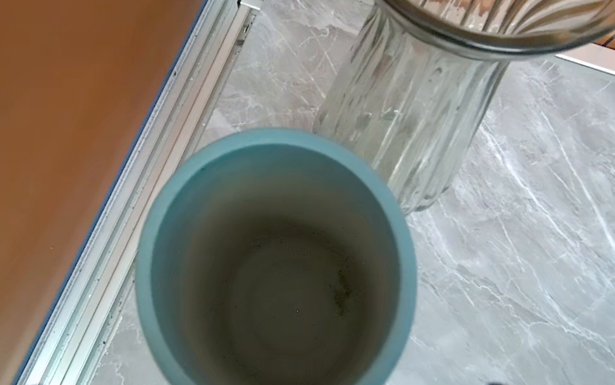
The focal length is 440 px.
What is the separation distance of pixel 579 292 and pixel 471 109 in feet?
0.63

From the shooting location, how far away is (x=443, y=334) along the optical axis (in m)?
0.32

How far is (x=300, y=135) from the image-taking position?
118 mm

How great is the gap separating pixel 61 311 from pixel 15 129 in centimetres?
15.5

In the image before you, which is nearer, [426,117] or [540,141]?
[426,117]

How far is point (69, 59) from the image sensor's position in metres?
0.27

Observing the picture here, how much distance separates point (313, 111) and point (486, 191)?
0.464 ft

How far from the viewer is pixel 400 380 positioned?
1.014 ft

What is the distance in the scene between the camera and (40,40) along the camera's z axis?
0.24m

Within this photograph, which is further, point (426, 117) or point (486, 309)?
point (486, 309)

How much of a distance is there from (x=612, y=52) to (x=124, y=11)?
0.40 metres

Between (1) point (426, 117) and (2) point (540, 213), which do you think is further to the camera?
(2) point (540, 213)

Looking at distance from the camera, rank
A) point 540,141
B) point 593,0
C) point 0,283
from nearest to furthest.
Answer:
point 593,0
point 0,283
point 540,141

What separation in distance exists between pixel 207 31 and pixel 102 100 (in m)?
0.12

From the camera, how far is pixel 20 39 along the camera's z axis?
0.23 metres

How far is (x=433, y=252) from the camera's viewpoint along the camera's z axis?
33.0cm

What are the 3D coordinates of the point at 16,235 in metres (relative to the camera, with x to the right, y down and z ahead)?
(-0.198, 0.027, 0.283)

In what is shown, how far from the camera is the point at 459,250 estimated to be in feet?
1.09

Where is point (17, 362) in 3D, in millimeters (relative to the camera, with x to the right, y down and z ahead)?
(-229, 124, 336)

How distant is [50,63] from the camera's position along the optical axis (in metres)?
0.26

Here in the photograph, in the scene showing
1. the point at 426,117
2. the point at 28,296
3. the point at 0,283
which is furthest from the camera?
the point at 28,296

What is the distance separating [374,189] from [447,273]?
0.23m

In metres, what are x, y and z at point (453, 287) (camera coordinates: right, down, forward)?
(0.100, 0.060, 0.325)
